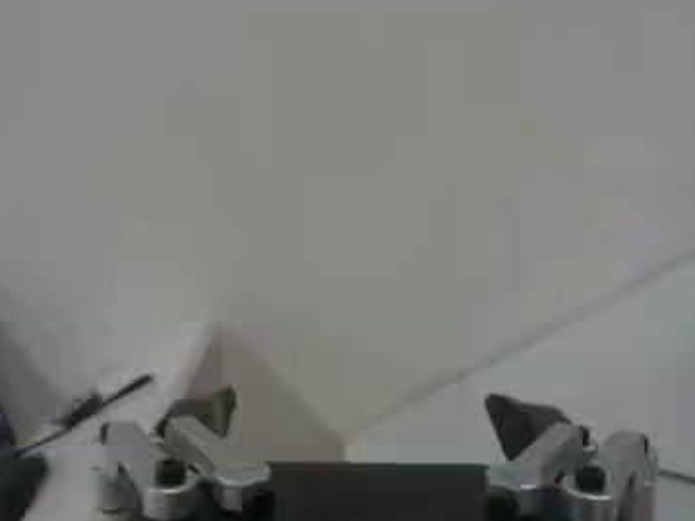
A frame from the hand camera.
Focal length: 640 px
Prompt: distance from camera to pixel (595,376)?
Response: That's 0.601 m.

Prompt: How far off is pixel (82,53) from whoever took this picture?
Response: The depth is 0.625 m.

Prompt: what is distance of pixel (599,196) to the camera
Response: Approximately 0.657 m.

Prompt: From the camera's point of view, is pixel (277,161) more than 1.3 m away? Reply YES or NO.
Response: NO.

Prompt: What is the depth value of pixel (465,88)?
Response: About 0.625 m.

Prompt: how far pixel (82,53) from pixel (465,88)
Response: The distance is about 0.383 m.

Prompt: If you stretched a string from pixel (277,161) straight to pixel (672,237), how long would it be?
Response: Somewhere around 0.416 m.

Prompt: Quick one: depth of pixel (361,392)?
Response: That's 0.741 m.

